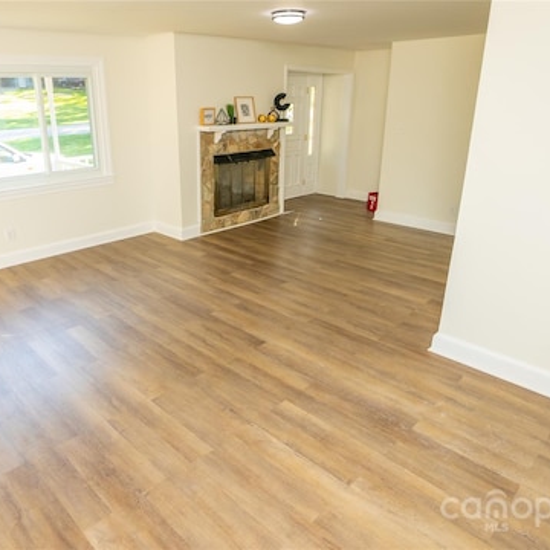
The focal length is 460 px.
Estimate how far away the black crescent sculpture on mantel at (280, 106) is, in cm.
594.9
